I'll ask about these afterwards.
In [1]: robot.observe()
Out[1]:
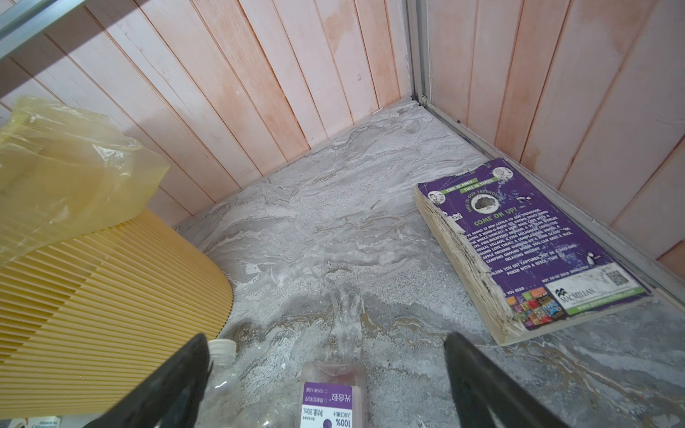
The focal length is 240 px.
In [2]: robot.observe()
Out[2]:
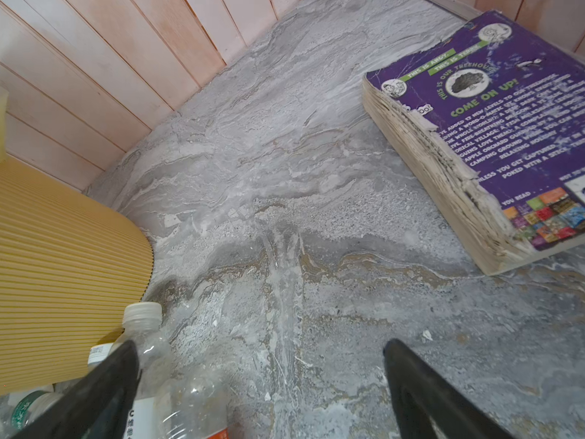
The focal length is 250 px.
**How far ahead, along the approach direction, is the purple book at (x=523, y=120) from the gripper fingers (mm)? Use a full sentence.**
Along the tool axis, the purple book at (x=523, y=120) sits beyond the tool tip by 130 mm.

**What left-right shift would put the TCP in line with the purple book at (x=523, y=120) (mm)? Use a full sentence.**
Centering the tool tip on the purple book at (x=523, y=120) calls for a sideways translation of 198 mm to the right.

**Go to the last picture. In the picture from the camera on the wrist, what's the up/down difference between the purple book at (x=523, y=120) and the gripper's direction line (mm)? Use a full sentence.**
In the wrist view, the vertical jog that puts the tool tip in line with the purple book at (x=523, y=120) is 61 mm up.

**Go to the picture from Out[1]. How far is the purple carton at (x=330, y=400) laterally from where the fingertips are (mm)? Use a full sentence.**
Taken left-right from the claw, the purple carton at (x=330, y=400) is located 7 mm to the right.

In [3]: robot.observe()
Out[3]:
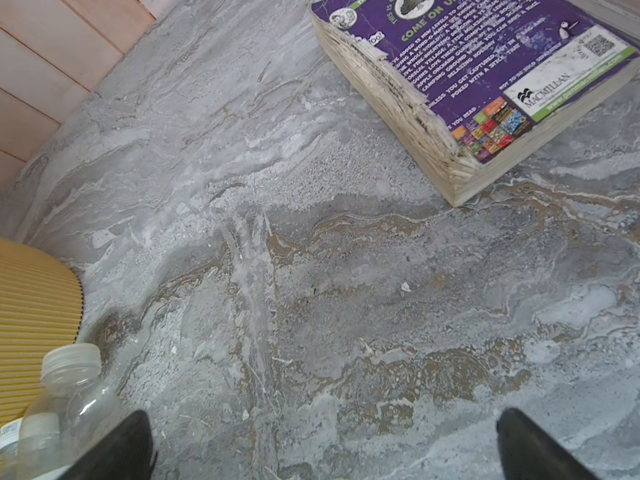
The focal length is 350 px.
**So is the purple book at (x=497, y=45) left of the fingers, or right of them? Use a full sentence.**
Measured against the claw, the purple book at (x=497, y=45) lies right.

